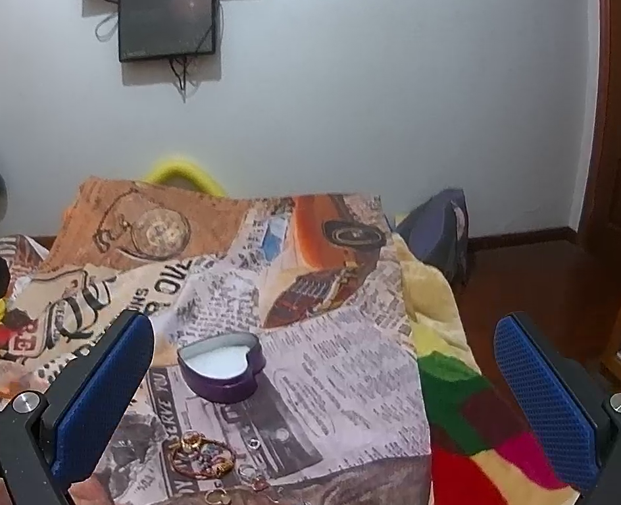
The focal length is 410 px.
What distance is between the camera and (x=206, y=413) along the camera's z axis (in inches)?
15.71

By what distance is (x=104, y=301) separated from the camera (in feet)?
1.877

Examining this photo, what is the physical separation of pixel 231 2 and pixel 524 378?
64.74 inches

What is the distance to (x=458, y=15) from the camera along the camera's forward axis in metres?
1.460

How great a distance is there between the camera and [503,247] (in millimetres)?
1992

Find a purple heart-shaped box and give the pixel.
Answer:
(220,369)

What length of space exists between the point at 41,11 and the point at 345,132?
1.457 meters

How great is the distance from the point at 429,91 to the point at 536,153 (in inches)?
27.60

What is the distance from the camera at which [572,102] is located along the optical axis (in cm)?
170.2

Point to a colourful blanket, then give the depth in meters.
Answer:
[471, 432], 0.353 meters

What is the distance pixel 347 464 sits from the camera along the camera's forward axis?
32.4 cm

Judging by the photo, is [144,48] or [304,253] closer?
[304,253]

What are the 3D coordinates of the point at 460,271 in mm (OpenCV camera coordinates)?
(638, 92, 1655)

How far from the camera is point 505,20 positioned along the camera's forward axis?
58.54 inches

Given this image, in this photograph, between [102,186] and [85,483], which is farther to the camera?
[102,186]

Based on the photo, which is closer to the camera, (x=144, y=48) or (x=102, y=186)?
(x=102, y=186)

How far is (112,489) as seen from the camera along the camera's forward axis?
0.266m

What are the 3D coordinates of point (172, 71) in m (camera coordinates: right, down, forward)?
(-0.559, -0.704, 1.435)

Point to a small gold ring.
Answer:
(218, 495)

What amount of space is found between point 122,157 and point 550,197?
7.041 feet
